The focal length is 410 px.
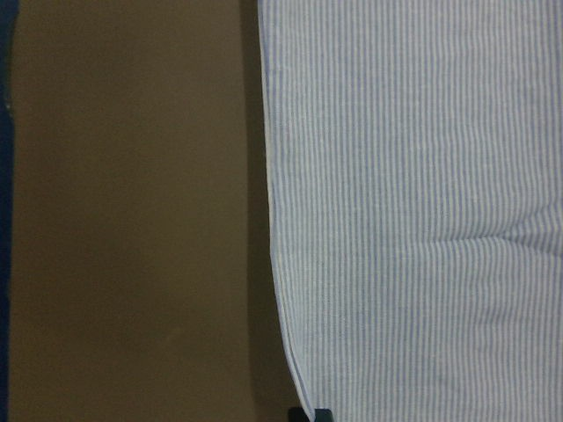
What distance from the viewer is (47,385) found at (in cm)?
16.0

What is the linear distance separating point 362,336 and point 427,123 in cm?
9.3

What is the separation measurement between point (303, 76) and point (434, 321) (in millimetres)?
115

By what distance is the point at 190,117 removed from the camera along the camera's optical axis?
16.5cm

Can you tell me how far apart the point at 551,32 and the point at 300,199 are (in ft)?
0.427

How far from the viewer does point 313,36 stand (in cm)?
16.7

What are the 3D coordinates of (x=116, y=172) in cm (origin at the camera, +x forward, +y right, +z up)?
(16.2, -6.6, 1.6)

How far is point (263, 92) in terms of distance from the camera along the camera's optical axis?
0.547 ft

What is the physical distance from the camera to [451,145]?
17.2cm

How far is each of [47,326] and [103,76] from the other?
0.101 meters

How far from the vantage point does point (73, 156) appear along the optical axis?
0.529ft

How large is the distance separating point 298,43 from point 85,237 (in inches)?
4.55

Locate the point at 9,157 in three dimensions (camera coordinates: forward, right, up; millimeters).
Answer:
(159, -106, 22)

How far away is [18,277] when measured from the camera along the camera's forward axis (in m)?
0.159

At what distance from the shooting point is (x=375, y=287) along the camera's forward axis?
0.169 meters

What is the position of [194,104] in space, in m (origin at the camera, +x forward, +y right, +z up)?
(0.165, -0.035, 0.044)

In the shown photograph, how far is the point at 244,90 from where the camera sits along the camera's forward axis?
6.55 inches

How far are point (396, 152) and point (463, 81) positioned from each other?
0.042 m
